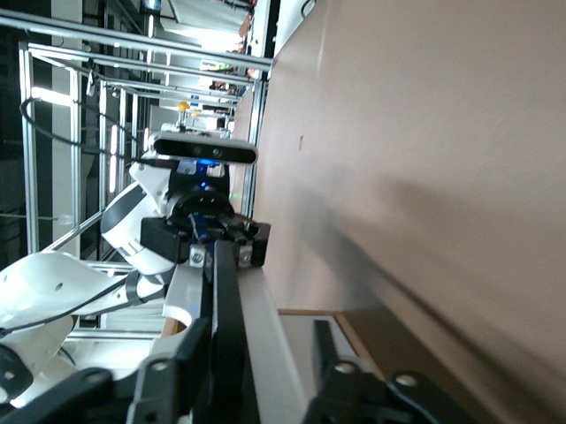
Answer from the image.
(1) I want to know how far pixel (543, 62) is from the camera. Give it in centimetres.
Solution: 18.2 centimetres
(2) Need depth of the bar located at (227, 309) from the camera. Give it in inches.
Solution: 6.4 inches
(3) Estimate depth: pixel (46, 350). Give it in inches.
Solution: 22.5 inches
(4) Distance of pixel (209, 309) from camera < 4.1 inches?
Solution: no
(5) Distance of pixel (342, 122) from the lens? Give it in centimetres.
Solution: 47.9 centimetres
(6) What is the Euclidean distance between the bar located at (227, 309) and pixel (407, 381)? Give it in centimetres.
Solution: 8.6 centimetres
